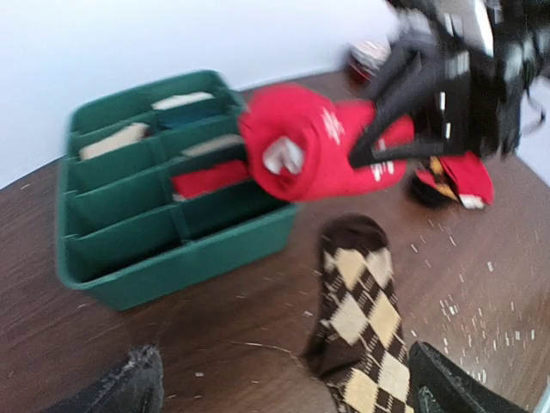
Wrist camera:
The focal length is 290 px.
In this picture, how far from the camera is the surface at [236, 231]? Report lengths in centimetres.
Answer:
23.6 centimetres.
distance the surface at [229, 249] and the surface at [171, 99]
Report lengths in centimetres.
Answer:
27.9 centimetres.
the camera and the surface at [409, 131] less than 7 centimetres apart? (Y/N)
Answer:
N.
Is the surface at [84, 161] or the surface at [171, 99] the nearer one?
Answer:
The surface at [84, 161].
What is the distance between the camera and the surface at [104, 161]? Report lengths in centimetres.
Answer:
30.7 centimetres.
How far into the scene is the surface at [229, 249], counting from the camera? Report lengths in centimetres.
Answer:
25.3 centimetres.
How far off is the surface at [388, 354] from the surface at [236, 231]? Report lengths in centimetres.
Answer:
18.6 centimetres.
